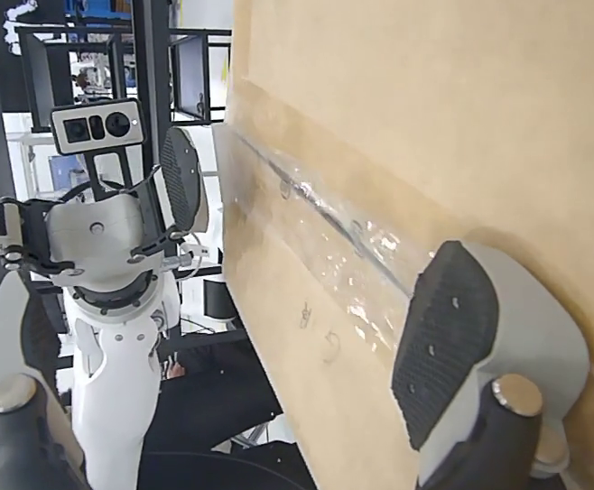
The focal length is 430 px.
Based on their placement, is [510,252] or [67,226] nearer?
[510,252]

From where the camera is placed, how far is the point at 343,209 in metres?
0.165

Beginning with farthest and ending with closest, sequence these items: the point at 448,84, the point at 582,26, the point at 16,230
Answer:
the point at 16,230
the point at 448,84
the point at 582,26

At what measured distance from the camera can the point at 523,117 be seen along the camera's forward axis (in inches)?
3.63

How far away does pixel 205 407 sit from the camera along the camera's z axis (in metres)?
0.954

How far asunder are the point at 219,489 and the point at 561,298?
3.142 ft

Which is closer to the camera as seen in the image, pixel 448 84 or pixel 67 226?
pixel 448 84

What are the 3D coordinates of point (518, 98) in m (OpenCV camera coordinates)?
(0.047, -0.031, 0.092)

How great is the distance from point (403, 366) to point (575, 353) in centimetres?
3.5

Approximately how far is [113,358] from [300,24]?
0.315 m

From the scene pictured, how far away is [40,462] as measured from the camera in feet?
0.214

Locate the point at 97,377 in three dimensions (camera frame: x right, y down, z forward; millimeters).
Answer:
(-174, 117, 379)

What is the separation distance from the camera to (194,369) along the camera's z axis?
1.042m

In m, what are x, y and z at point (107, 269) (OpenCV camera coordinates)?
(-0.121, 0.016, 0.274)

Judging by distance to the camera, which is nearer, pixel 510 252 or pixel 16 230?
pixel 510 252

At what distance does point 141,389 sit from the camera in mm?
402

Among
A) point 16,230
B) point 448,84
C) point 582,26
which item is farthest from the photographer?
point 16,230

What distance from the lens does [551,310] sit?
0.085 metres

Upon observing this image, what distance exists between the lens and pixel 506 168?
99mm

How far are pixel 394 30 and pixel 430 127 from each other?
32mm

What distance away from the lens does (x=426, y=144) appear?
0.121m

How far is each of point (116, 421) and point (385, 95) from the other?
1.291 feet
